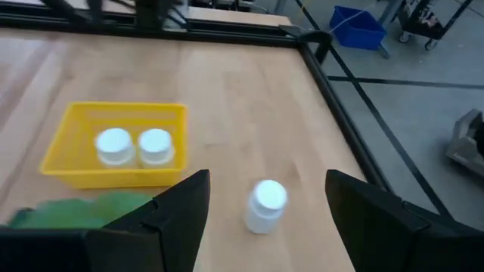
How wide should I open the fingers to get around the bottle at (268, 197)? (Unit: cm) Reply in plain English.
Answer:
The real-world width of the bottle at (268, 197) is close to 4.0 centimetres.
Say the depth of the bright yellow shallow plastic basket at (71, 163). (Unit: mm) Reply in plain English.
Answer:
The bright yellow shallow plastic basket at (71, 163) lies at roughly 306 millimetres from the camera.
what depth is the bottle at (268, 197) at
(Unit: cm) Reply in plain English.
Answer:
In camera coordinates, the bottle at (268, 197) has a depth of 26.7 centimetres.
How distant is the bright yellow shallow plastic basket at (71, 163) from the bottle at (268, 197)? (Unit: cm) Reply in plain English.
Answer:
The vector from the bottle at (268, 197) to the bright yellow shallow plastic basket at (71, 163) has a length of 24.8 centimetres.
